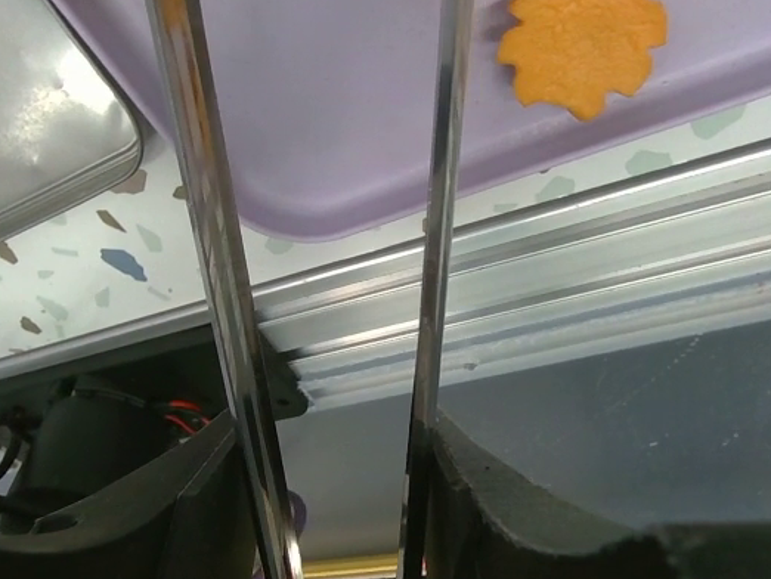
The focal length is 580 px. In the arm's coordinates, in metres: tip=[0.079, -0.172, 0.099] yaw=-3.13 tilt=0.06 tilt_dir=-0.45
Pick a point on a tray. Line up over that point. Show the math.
Tray: pixel (324, 43)
Where the gripper would land: (358, 213)
Error right in the image ≈ -0.010 m
Error up in the image ≈ 0.057 m
Image right, in the arm's axes = (cos(yaw), sin(yaw)) = (cos(-3.13), sin(-3.13)) = (-1.000, -0.012)
Image up, in the arm's axes = (-sin(yaw), cos(yaw)) = (0.012, -1.000)
Move = error right * image right + error up * image up = -0.010 * (-1.000, -0.012) + 0.057 * (0.012, -1.000) = (0.011, -0.057) m
Goal = tip + move = (0.079, -0.172) + (0.011, -0.057) = (0.090, -0.229) m
Distance to move = sqrt(0.011^2 + (-0.057)^2) = 0.058 m
Lined up already (within 0.02 m)? 0.058 >= 0.02, so no
